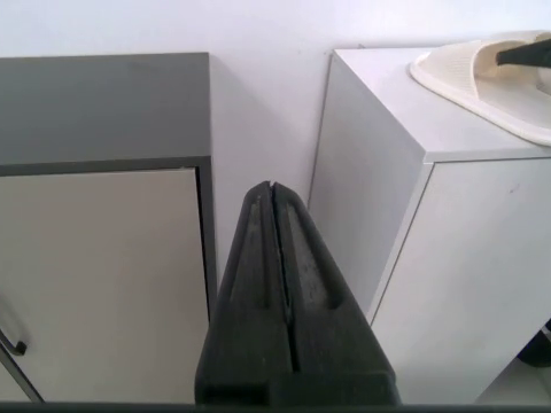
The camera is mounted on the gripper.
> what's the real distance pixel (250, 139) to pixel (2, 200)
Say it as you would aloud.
Fourteen inches
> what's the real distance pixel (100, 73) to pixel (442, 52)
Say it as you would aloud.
Fifteen inches
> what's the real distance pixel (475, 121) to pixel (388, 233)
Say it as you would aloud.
Five inches
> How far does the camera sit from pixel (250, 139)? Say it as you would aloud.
Twenty-three inches
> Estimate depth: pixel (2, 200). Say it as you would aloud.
Eleven inches
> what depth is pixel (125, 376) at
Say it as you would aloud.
Eighteen inches
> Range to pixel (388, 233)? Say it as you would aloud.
Fifteen inches
